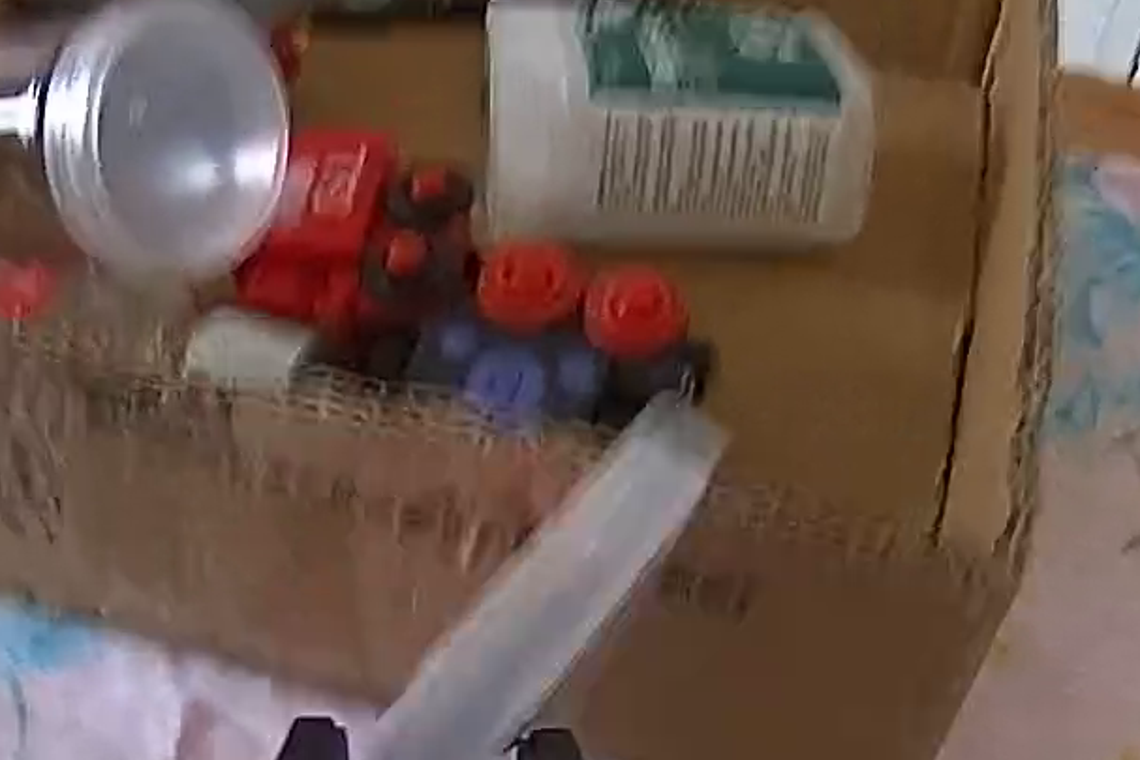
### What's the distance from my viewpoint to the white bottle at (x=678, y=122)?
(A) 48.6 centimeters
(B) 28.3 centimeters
(B) 28.3 centimeters

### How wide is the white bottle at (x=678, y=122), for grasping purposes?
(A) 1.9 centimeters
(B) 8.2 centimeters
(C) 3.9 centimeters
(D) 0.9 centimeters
(B) 8.2 centimeters

